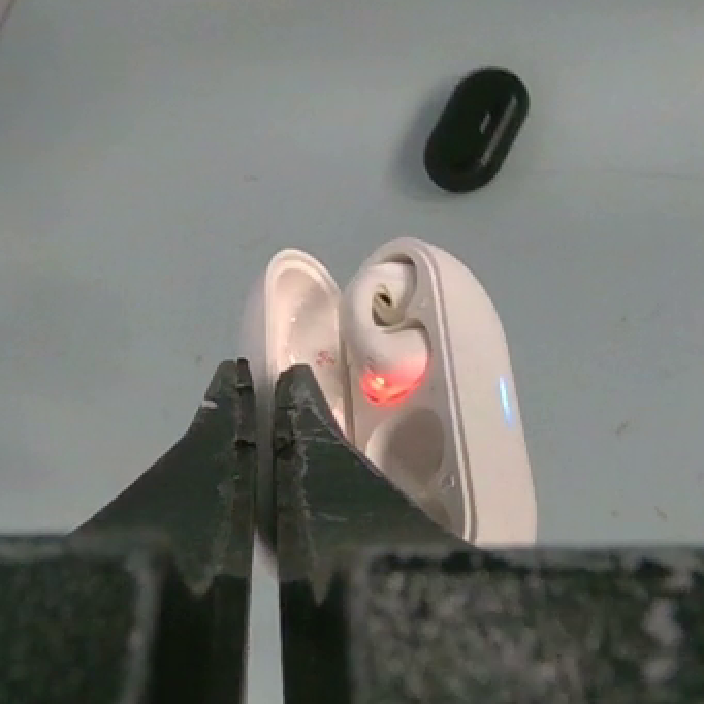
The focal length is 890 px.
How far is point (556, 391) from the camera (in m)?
0.40
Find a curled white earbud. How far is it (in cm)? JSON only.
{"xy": [382, 335], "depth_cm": 15.5}
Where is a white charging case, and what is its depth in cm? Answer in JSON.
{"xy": [442, 440], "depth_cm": 14.5}
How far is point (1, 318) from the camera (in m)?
0.54
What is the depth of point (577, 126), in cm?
43.4
